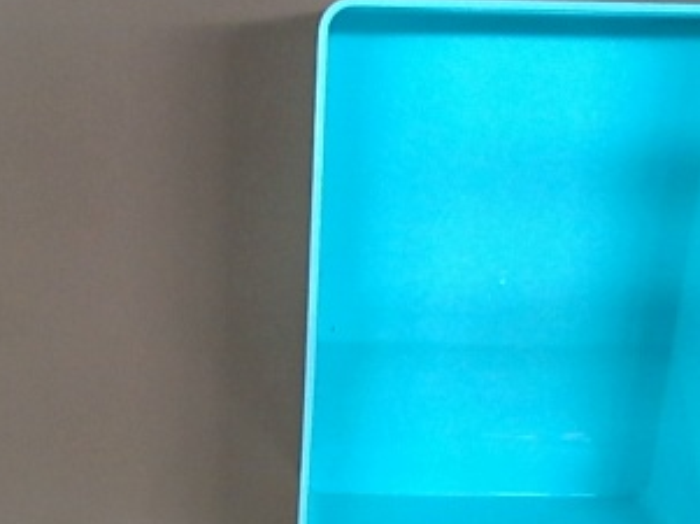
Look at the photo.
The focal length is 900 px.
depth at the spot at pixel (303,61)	48.9 cm
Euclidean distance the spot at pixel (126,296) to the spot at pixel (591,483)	31.2 cm
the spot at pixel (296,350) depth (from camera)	54.1 cm
